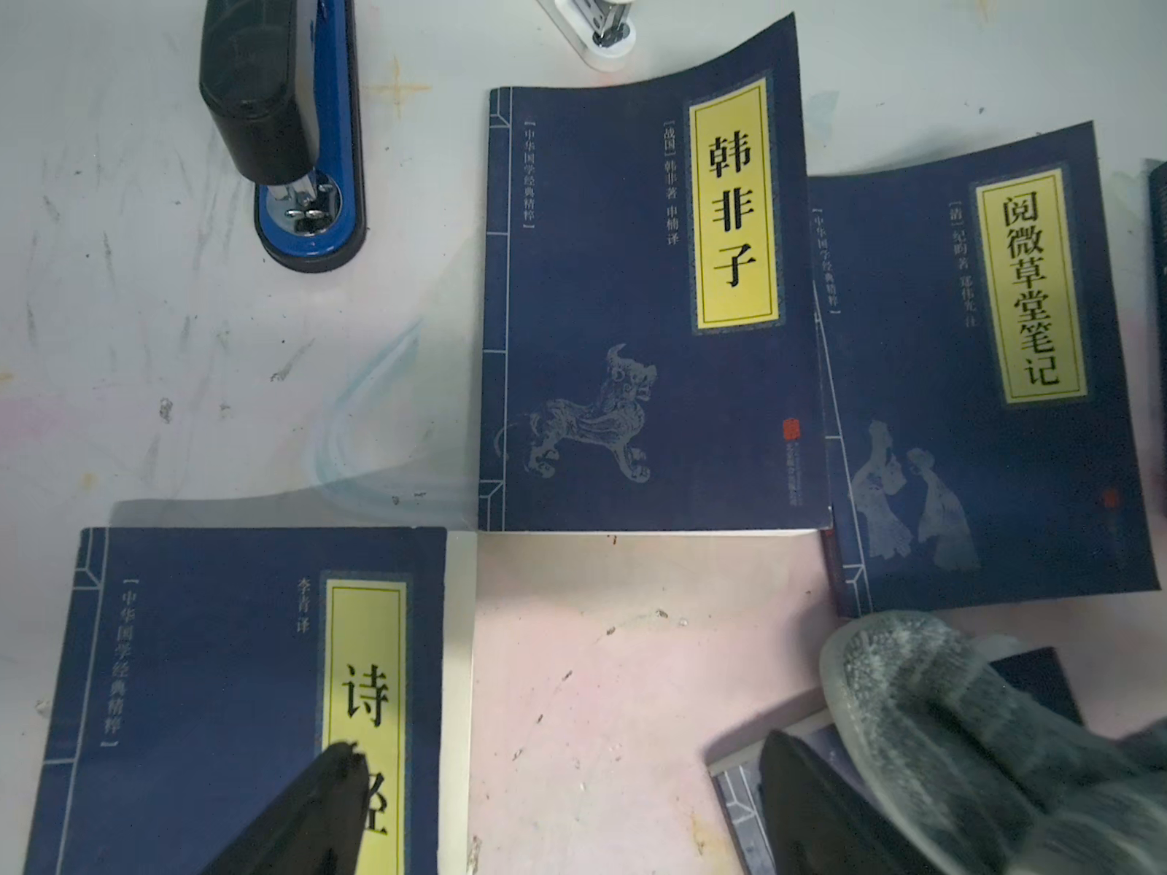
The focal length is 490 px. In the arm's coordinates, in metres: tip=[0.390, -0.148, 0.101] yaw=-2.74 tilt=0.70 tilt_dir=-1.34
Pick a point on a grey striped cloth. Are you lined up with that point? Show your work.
Grey striped cloth: at (1013, 757)
Where the gripper would land if lowered straight down: (528, 670)
Error right in the image ~ 0.150 m
Error up in the image ~ -0.021 m
Image right, in the arm's axes = (cos(yaw), sin(yaw)) = (cos(-2.74), sin(-2.74)) = (-0.920, -0.391)
Image up, in the arm's axes = (-sin(yaw), cos(yaw)) = (0.391, -0.920)
Move = error right * image right + error up * image up = 0.150 * (-0.920, -0.391) + (-0.021) * (0.391, -0.920) = (-0.146, -0.039) m
Goal = tip + move = (0.390, -0.148) + (-0.146, -0.039) = (0.244, -0.187) m
Length of the move = sqrt((-0.146)**2 + (-0.039)**2) = 0.151 m
Lined up (within 0.02 m)? 0.151 >= 0.02, so no
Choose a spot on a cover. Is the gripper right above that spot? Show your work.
Cover: at (653, 405)
Where the gripper would land if lowered straight down: (528, 670)
Error right in the image ~ 0.045 m
Error up in the image ~ 0.091 m
Image right, in the arm's axes = (cos(yaw), sin(yaw)) = (cos(-2.74), sin(-2.74)) = (-0.920, -0.391)
Image up, in the arm's axes = (-sin(yaw), cos(yaw)) = (0.391, -0.920)
Move = error right * image right + error up * image up = 0.045 * (-0.920, -0.391) + 0.091 * (0.391, -0.920) = (-0.006, -0.101) m
Goal = tip + move = (0.390, -0.148) + (-0.006, -0.101) = (0.384, -0.249) m
Length of the move = sqrt((-0.006)**2 + (-0.101)**2) = 0.101 m
Lined up (within 0.02 m)? 0.101 >= 0.02, so no
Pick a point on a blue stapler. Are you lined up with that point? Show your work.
Blue stapler: at (279, 83)
Where the gripper would land if lowered straight down: (528, 670)
Error right in the image ~ -0.081 m
Error up in the image ~ 0.165 m
Image right, in the arm's axes = (cos(yaw), sin(yaw)) = (cos(-2.74), sin(-2.74)) = (-0.920, -0.391)
Image up, in the arm's axes = (-sin(yaw), cos(yaw)) = (0.391, -0.920)
Move = error right * image right + error up * image up = -0.081 * (-0.920, -0.391) + 0.165 * (0.391, -0.920) = (0.139, -0.120) m
Goal = tip + move = (0.390, -0.148) + (0.139, -0.120) = (0.529, -0.268) m
Length of the move = sqrt(0.139**2 + (-0.120)**2) = 0.184 m
Lined up (within 0.02 m)? 0.184 >= 0.02, so no
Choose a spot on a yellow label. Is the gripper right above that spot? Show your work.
Yellow label: at (1023, 216)
Where the gripper would land if lowered straight down: (528, 670)
Error right in the image ~ 0.210 m
Error up in the image ~ 0.175 m
Image right, in the arm's axes = (cos(yaw), sin(yaw)) = (cos(-2.74), sin(-2.74)) = (-0.920, -0.391)
Image up, in the arm's axes = (-sin(yaw), cos(yaw)) = (0.391, -0.920)
Move = error right * image right + error up * image up = 0.210 * (-0.920, -0.391) + 0.175 * (0.391, -0.920) = (-0.125, -0.243) m
Goal = tip + move = (0.390, -0.148) + (-0.125, -0.243) = (0.265, -0.391) m
Length of the move = sqrt((-0.125)**2 + (-0.243)**2) = 0.273 m
Lined up (within 0.02 m)? 0.273 >= 0.02, so no
